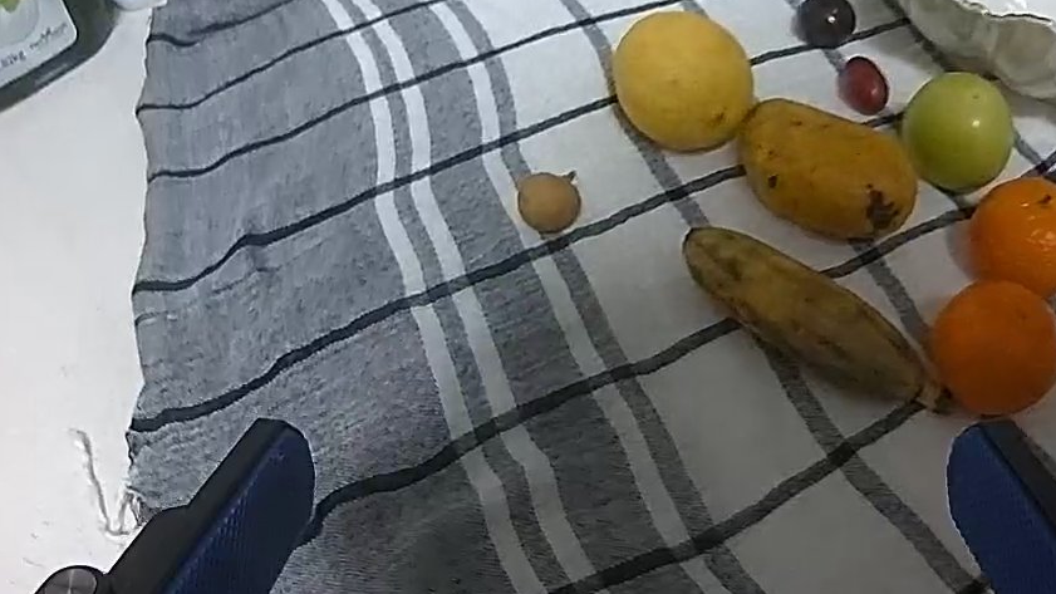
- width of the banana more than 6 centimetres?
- no
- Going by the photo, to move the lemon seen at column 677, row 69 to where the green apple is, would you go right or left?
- right
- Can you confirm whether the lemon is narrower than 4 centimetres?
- no
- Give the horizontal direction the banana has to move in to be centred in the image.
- left
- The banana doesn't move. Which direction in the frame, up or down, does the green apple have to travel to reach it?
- down
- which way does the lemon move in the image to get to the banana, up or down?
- down
